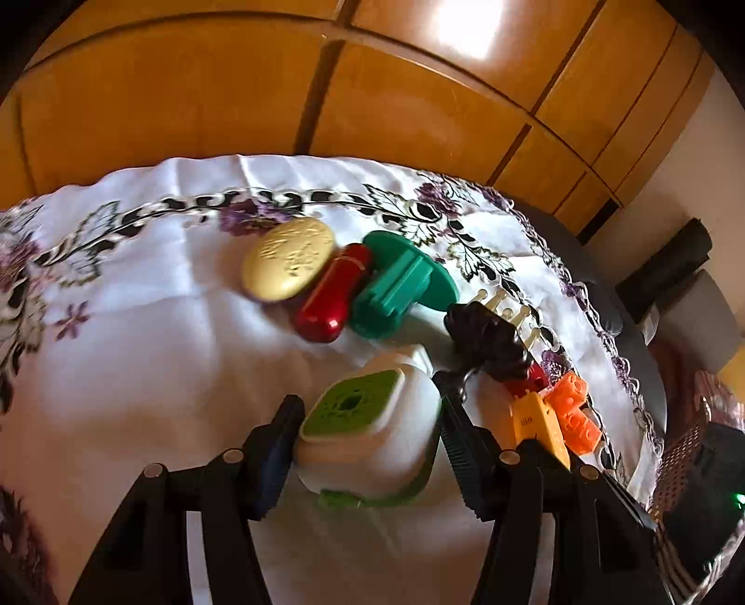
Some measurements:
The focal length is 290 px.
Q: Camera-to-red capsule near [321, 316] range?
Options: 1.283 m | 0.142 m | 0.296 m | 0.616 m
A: 0.142 m
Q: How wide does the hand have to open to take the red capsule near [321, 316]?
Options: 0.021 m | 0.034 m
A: 0.021 m
